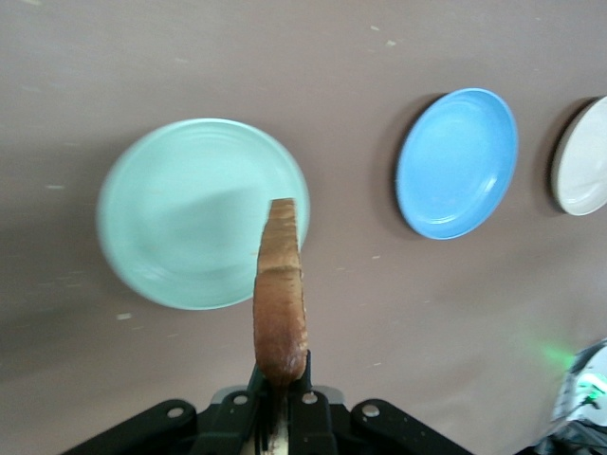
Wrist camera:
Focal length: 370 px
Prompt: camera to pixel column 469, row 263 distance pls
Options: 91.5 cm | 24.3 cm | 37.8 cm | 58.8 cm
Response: 58.8 cm

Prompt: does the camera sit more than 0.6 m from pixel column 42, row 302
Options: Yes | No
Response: No

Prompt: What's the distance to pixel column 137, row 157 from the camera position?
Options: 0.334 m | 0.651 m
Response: 0.334 m

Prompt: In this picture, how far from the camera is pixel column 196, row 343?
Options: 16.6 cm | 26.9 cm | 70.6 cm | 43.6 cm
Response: 43.6 cm

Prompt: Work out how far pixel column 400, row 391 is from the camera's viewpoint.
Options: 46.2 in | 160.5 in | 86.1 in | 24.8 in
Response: 24.8 in

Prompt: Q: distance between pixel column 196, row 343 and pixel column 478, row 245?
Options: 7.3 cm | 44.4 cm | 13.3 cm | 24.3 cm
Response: 44.4 cm

